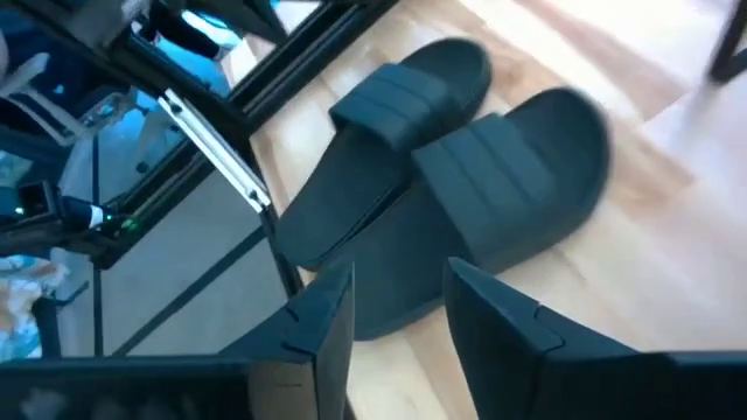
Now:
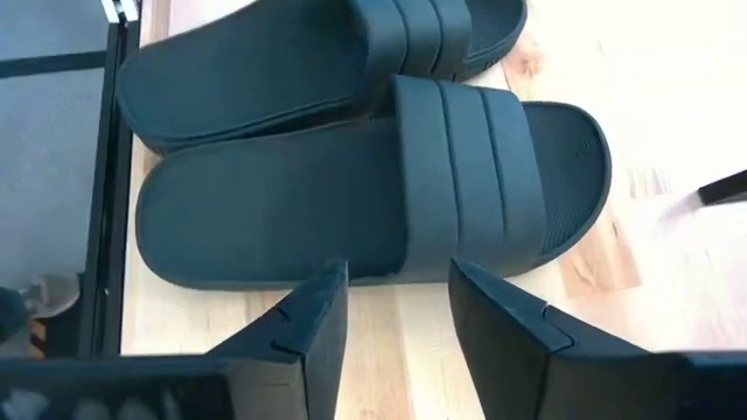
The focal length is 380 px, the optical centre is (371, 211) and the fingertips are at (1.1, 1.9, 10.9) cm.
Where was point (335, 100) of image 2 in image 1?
[392, 185]
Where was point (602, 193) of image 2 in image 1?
[603, 142]
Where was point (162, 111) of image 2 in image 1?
[305, 245]
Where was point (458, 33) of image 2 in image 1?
[440, 101]
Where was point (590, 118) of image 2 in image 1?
[567, 90]
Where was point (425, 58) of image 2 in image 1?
[431, 127]
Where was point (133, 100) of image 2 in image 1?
[288, 248]
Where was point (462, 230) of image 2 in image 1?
[500, 218]
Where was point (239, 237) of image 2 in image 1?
[380, 294]
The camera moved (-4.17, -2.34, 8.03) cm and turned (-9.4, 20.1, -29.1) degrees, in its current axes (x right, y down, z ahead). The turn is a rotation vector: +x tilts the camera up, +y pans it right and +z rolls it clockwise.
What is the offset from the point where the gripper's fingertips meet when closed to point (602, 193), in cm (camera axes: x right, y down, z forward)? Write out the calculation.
In image 1: (603, 142)
Lens distortion: small
Corrected for the turn = (603, 142) rotated by (9.4, -20.1, 29.1) degrees = (472, 170)
Disparity in x = 472 - 602 = -130 px
Pixels from centre = 472 - 371 = 101 px
Depth = (focal length * move right - pixels from centre * move ahead) / disparity = (380 * (-4.17) - 101 * 8.03) / (-130) = (-1584.6 - 811.03) / (-130) = -2395.63 / (-130) = 18.4 cm
Right of the camera = (x - centre x) * depth / focal length = (602 - 371) * 18.4 / 380 = 11.2 cm
Down from the camera = (y - centre y) * depth / focal length = (193 - 211) * 18.4 / 380 = -0.9 cm
Offset = (right, down, depth) - fingertips = (11.2, -0.9, 18.4) - (1.1, 1.9, 10.9) = (10.1, -2.8, 7.5) cm
Between the fingers? no
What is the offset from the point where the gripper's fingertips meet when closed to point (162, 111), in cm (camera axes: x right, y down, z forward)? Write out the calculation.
In image 1: (305, 245)
Lens distortion: small
Corrected for the turn = (305, 245) rotated by (9.4, -20.1, 29.1) degrees = (164, 106)
Disparity in y = 106 - 111 = -5 px, too small to triangulate
Depth ~ 19.1 cm
Right of the camera = (x - centre x) * depth / focal length = (162 - 371) * 19.1 / 380 = -10.5 cm
Down from the camera = (y - centre y) * depth / focal length = (111 - 211) * 19.1 / 380 = -5.0 cm
Offset = (right, down, depth) - fingertips = (-10.5, -5.0, 19.1) - (1.1, 1.9, 10.9) = (-11.6, -6.9, 8.2) cm
Between the fingers? no
